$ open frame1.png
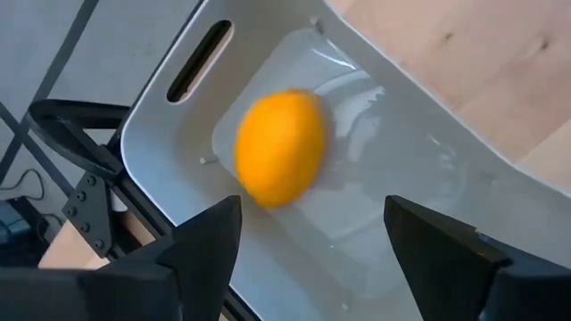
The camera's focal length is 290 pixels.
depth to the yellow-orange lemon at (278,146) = 0.169 m.
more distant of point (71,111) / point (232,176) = Point (71,111).
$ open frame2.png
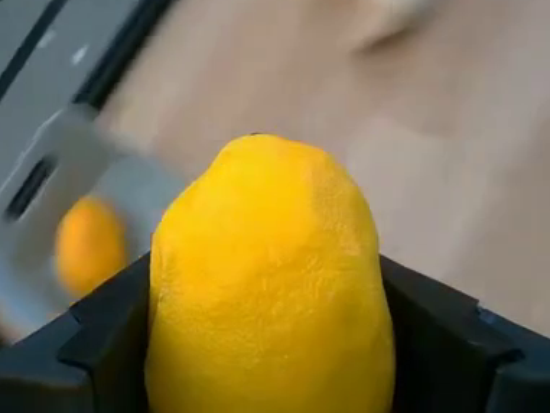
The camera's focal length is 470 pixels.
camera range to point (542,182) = 0.315 m.
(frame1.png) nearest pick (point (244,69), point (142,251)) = Point (142,251).
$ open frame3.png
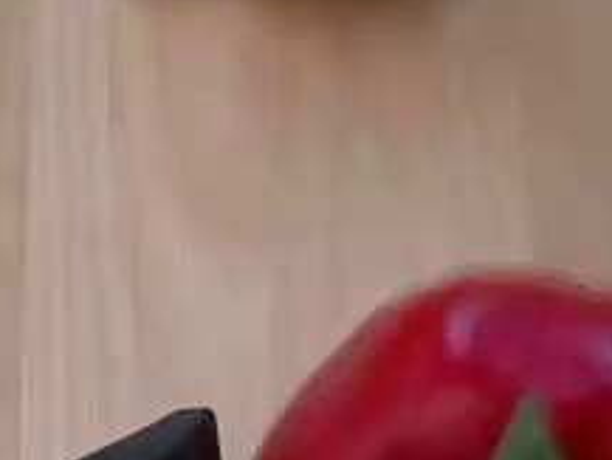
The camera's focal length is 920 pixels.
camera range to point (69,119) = 0.183 m.
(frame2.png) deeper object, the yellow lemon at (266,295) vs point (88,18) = Point (88,18).
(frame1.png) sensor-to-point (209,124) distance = 0.208 m.
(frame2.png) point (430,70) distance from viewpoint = 0.345 m.
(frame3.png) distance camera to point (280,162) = 0.171 m.
